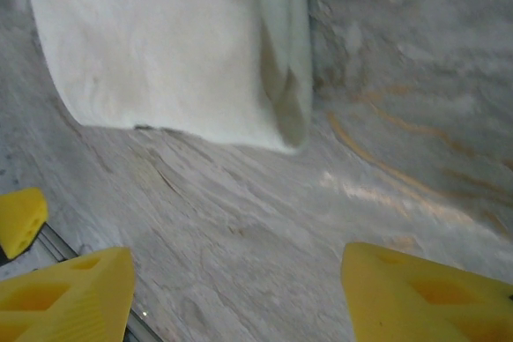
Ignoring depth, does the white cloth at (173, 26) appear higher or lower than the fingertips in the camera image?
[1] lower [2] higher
2

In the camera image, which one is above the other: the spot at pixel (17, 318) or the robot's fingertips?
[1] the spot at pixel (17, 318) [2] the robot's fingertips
2

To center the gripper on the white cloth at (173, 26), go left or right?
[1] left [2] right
1

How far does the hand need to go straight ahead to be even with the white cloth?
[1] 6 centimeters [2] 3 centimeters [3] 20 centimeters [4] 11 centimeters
1

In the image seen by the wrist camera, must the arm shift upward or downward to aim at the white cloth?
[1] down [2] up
2

